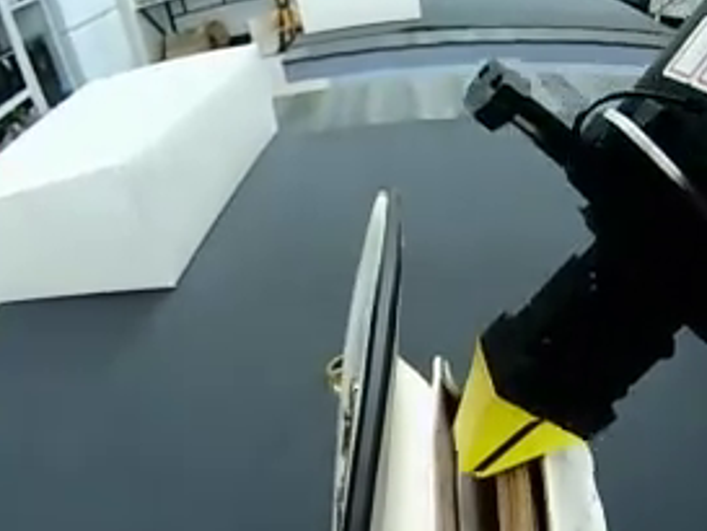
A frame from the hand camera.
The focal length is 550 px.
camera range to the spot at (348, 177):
67cm
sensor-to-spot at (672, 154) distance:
12cm
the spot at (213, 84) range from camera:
63cm
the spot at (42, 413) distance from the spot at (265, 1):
536cm
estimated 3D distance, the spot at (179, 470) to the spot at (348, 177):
42cm
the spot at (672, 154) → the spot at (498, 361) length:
8cm
